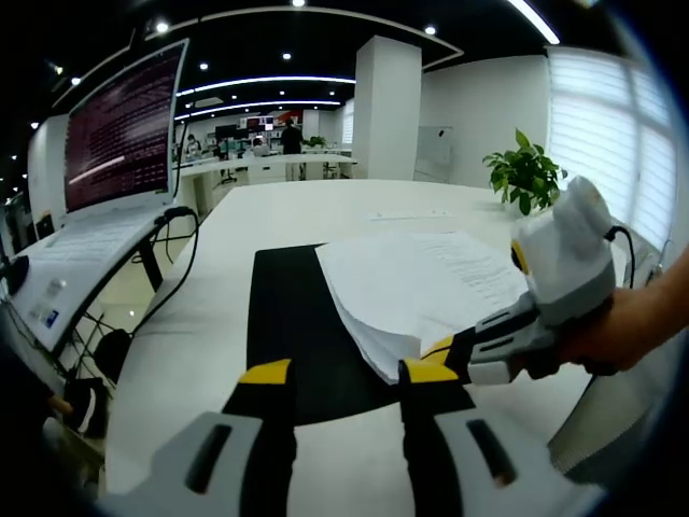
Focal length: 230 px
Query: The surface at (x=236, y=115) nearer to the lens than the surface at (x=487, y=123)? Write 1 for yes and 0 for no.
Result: 0
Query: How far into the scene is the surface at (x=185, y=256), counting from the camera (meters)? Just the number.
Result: 0.4
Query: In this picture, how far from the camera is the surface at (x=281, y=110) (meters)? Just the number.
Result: 5.7
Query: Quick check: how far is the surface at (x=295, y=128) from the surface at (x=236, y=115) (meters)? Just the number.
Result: 3.3
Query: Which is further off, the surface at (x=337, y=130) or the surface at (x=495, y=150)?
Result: surface at (x=337, y=130)
